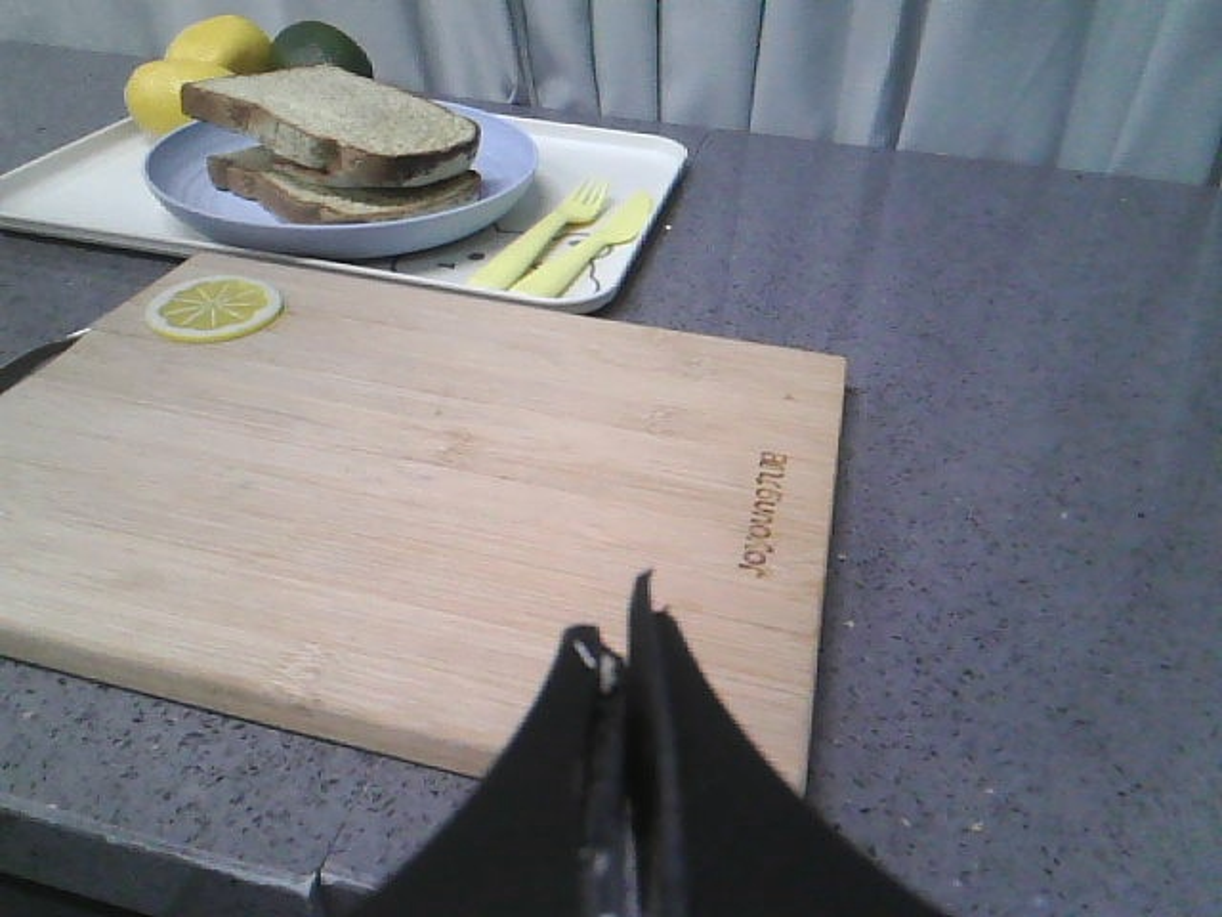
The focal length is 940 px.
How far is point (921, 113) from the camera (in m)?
0.712
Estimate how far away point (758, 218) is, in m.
0.603
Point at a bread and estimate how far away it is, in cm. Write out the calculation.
Position in the image: (346, 125)
Edge pixels: (199, 80), (465, 171)
Size in the image = sqrt((465 - 199)**2 + (171 - 80)**2) = 281 px
Actual size ~ 15.7 cm
Distance = focal length * actual size / size in the image = 940 * 15.7 / 281 = 52.5 cm
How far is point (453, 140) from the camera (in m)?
0.540
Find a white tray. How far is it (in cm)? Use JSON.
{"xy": [83, 191], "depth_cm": 58.2}
